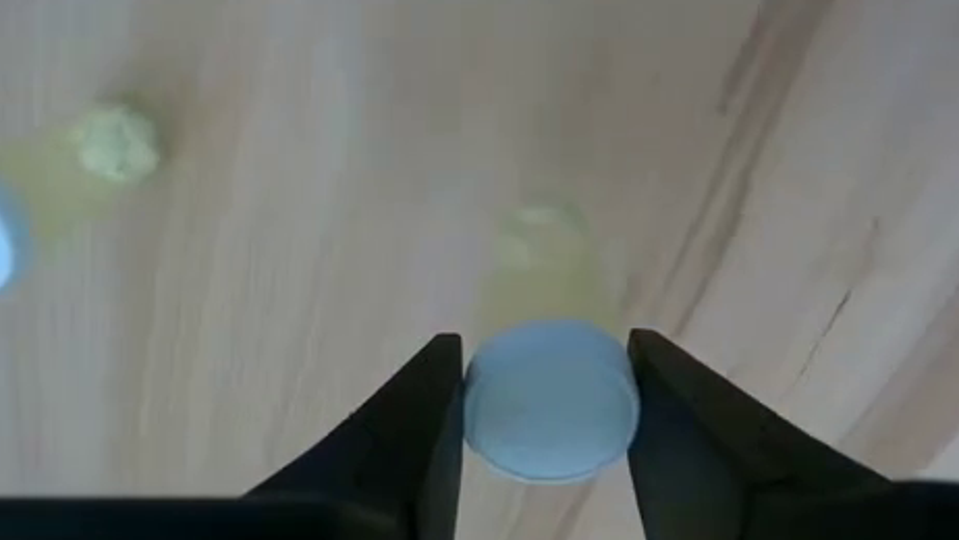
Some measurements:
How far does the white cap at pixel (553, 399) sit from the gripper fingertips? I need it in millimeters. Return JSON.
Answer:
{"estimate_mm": 18}
